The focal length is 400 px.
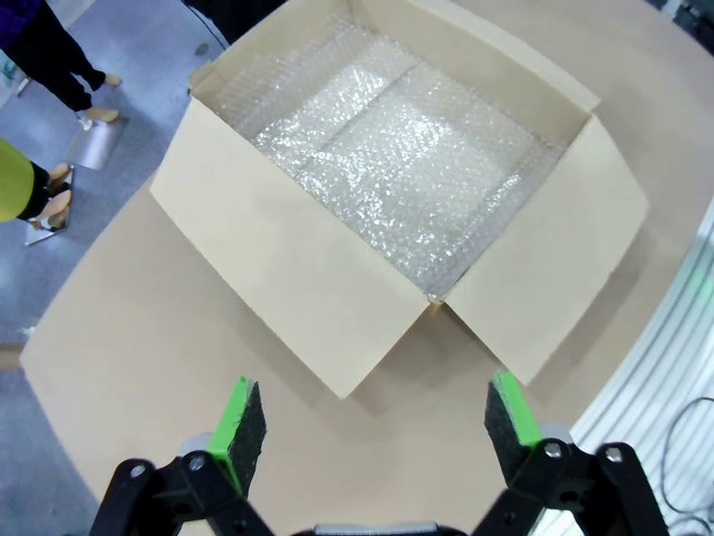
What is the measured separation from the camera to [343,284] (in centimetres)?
34.5

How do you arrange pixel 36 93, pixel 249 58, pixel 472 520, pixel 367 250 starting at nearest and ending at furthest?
1. pixel 367 250
2. pixel 472 520
3. pixel 249 58
4. pixel 36 93

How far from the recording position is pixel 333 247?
1.134ft

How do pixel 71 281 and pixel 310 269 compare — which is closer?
pixel 310 269

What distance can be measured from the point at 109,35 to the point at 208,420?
2616mm

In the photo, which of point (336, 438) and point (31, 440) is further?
point (31, 440)

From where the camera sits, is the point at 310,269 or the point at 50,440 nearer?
the point at 310,269

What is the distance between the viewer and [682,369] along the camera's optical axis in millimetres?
374

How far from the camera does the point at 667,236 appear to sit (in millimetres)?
397

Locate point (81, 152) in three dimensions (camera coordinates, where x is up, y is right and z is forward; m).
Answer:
(0.620, -1.402, 1.662)

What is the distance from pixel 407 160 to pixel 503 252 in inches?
7.23

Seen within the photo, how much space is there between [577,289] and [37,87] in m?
3.166

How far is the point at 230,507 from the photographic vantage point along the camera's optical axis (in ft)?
0.262

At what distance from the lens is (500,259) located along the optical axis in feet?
1.029

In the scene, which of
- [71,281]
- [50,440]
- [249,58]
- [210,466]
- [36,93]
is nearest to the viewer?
[210,466]

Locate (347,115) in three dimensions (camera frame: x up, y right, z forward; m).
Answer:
(0.192, -0.011, 0.464)

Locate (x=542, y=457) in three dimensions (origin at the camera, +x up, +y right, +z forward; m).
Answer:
(-0.046, 0.046, 0.086)

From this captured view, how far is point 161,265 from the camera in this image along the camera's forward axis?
1.537 ft

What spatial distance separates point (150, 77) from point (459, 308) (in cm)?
208.0

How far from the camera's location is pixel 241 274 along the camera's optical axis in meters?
0.389

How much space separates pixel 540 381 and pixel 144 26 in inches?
101.85

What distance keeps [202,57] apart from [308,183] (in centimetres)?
170.5

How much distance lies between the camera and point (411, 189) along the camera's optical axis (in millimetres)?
438
